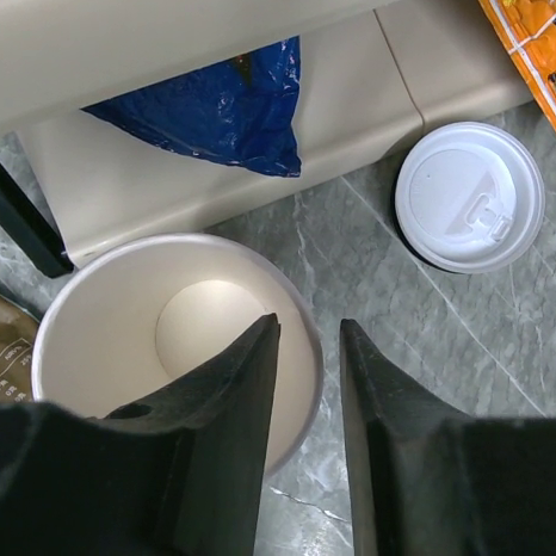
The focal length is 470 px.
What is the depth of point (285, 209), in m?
0.310
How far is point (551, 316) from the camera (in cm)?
33.2
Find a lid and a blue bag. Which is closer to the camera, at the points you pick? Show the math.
Lid: at (469, 203), depth: about 29.5 cm
Blue bag: at (226, 113), depth: about 23.6 cm
Depths: 23.6 < 29.5
Closer: blue bag
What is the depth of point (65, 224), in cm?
26.5
